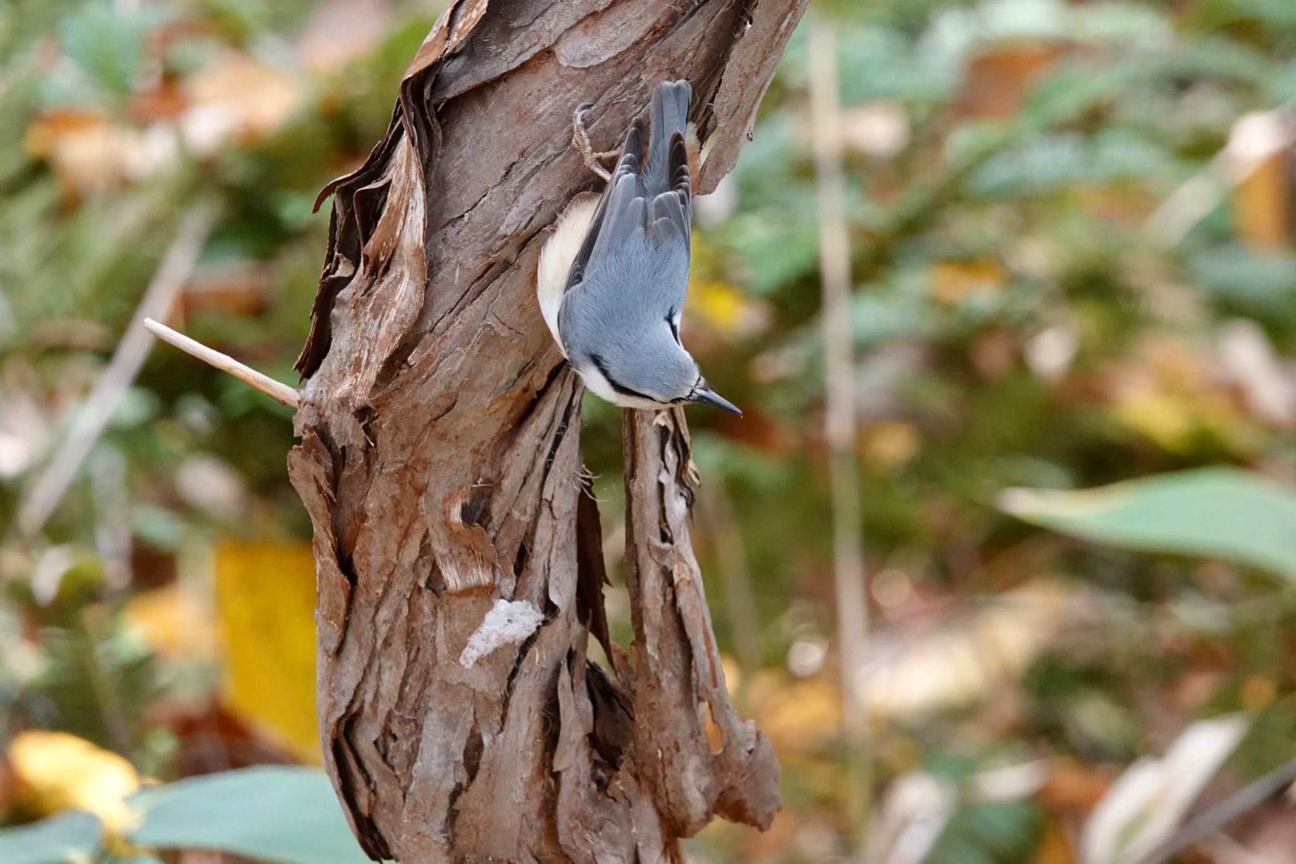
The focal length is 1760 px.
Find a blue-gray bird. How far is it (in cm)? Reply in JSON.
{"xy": [630, 267], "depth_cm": 59.0}
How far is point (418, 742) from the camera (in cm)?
58.6
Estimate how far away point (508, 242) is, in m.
0.548
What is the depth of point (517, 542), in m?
0.582
